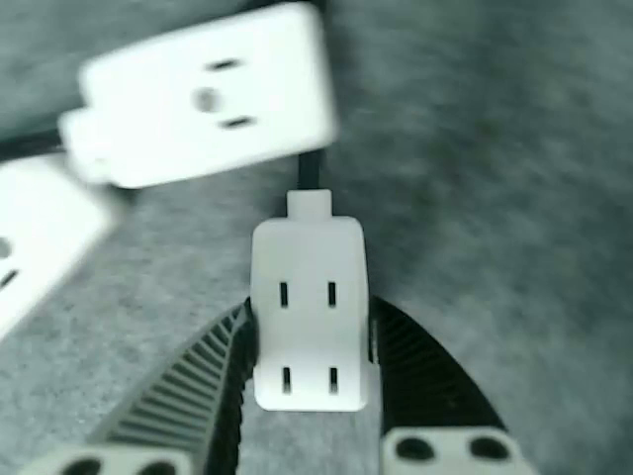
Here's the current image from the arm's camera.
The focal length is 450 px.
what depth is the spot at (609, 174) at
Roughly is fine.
125mm
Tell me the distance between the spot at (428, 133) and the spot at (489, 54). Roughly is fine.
24mm
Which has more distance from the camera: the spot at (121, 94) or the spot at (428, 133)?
The spot at (428, 133)
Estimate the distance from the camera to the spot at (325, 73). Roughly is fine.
119mm
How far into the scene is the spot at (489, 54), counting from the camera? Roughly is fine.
116mm
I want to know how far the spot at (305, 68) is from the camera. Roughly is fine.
98mm
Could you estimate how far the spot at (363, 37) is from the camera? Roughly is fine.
116mm
